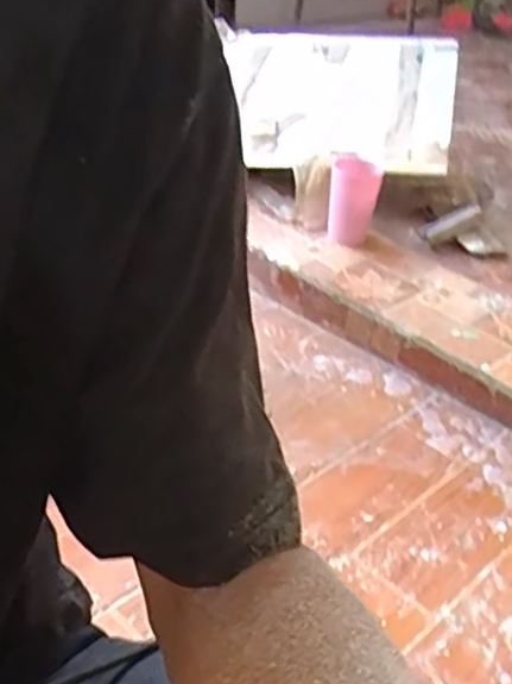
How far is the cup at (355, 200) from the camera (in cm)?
112.0
